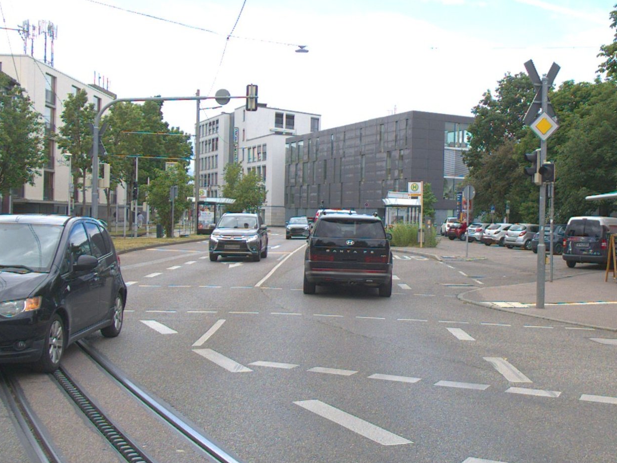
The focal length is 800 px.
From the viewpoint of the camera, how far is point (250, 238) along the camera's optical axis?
94.2 ft

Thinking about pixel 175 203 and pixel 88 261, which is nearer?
pixel 88 261

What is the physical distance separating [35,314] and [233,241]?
20873 mm

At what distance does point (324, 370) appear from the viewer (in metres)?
8.47

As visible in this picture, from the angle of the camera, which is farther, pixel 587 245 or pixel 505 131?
pixel 505 131

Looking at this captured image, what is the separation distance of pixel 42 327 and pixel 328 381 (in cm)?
289

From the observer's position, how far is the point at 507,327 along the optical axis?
12886mm

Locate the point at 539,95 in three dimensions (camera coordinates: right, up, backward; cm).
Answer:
(1822, 1024, -6218)

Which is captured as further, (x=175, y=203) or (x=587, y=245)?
(x=175, y=203)

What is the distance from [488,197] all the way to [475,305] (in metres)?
51.1

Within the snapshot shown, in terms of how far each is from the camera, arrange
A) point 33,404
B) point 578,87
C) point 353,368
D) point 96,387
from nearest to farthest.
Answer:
point 33,404
point 96,387
point 353,368
point 578,87

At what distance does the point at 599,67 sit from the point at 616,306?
15.5 meters

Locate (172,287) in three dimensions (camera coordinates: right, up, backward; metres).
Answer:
(-3.07, -1.20, -18.49)

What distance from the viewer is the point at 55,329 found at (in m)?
8.23

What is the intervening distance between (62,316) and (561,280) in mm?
16999

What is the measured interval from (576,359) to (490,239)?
1669 inches

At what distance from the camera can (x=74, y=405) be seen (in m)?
6.86

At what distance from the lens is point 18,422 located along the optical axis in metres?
6.20

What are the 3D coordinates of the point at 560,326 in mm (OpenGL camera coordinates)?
(4208, -1522, -13190)

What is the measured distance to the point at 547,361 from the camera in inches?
362

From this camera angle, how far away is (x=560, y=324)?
13584 millimetres

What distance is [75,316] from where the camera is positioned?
8.87 m

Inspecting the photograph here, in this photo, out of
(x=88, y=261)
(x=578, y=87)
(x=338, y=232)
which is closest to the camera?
(x=88, y=261)
